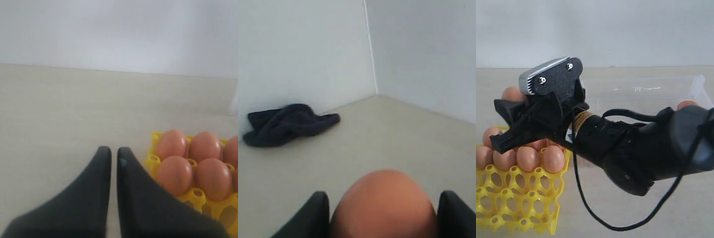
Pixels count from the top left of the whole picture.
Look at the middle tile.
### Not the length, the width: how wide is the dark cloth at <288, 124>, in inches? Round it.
It's about 3 in across.

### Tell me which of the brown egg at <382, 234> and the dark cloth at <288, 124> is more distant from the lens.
Farther: the dark cloth

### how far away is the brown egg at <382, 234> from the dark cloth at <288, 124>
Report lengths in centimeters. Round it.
Roughly 58 cm in a straight line.

